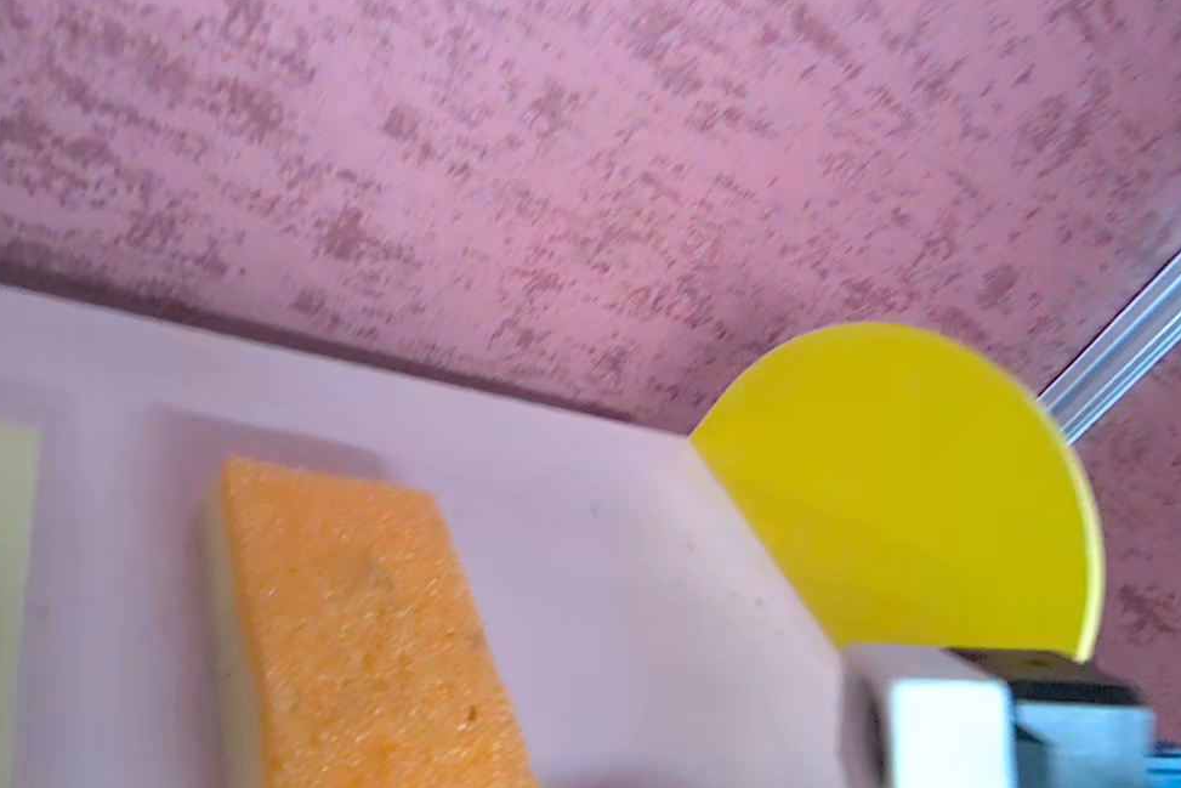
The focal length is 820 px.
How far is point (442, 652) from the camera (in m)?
0.212
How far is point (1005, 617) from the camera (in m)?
0.325
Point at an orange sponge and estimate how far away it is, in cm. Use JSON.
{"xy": [374, 738], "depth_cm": 18.3}
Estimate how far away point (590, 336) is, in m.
0.443
